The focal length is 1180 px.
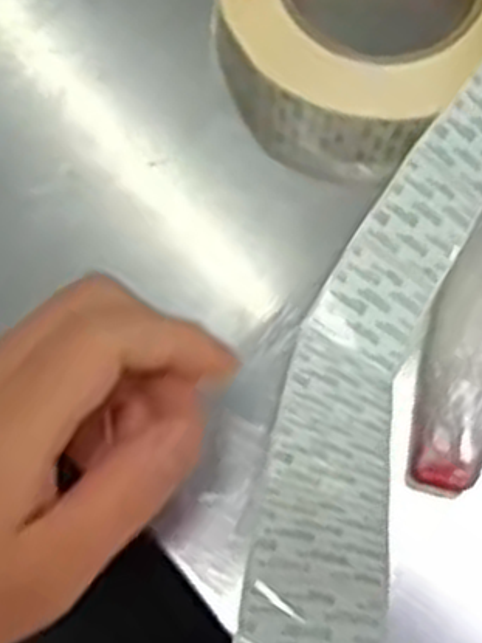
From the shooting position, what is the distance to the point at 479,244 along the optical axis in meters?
0.437

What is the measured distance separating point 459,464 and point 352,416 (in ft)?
0.155

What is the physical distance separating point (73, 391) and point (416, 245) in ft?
0.577

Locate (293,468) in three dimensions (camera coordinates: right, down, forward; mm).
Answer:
(16, 45, 364)

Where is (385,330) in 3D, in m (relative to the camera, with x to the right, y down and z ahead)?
(0.052, 0.003, 0.425)

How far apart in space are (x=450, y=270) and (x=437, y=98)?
0.063 meters

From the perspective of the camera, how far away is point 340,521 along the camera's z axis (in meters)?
0.348

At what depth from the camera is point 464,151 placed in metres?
0.431

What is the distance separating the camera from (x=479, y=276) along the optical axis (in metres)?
0.431

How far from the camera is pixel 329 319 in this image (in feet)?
1.377

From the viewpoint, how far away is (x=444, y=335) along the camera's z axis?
42.3 centimetres

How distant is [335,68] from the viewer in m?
0.432

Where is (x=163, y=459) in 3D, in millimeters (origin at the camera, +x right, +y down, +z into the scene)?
(-20, 35, 306)

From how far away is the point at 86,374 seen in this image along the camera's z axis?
0.973 ft

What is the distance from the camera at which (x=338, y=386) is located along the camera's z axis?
402 millimetres

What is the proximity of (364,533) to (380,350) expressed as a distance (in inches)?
3.74
